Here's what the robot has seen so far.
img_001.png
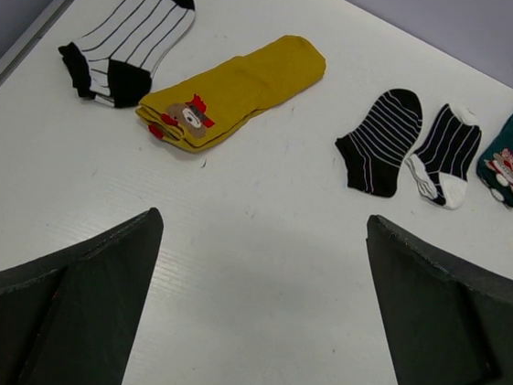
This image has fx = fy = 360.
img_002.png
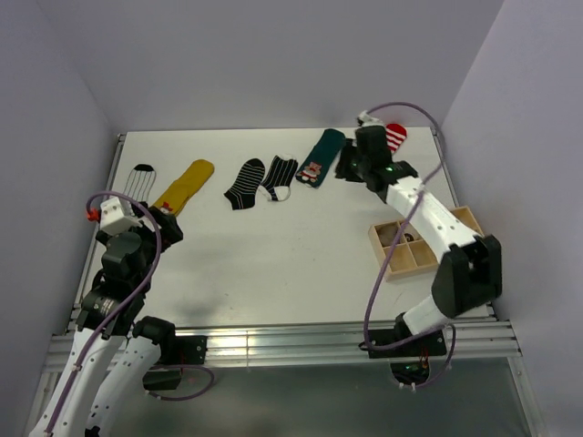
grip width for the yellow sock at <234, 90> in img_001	8.3 cm
